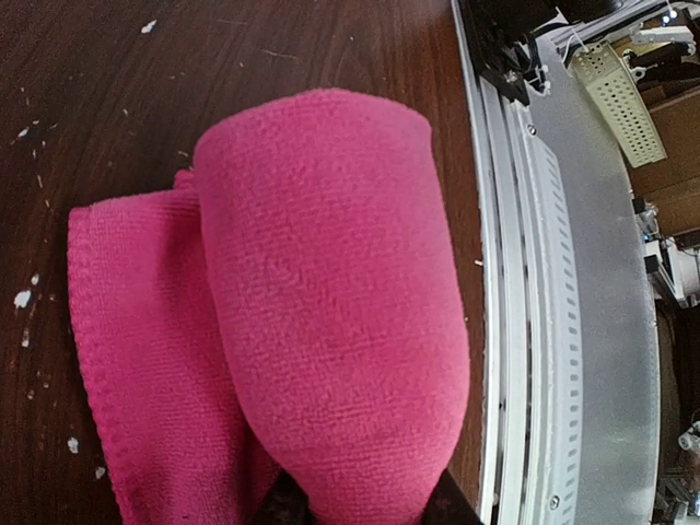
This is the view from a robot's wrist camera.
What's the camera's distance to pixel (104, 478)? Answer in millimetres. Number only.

71

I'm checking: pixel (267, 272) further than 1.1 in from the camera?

Yes

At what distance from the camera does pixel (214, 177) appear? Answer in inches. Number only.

2.5

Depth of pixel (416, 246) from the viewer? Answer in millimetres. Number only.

65

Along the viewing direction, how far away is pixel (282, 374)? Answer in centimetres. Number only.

6.2

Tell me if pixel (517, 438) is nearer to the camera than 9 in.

Yes

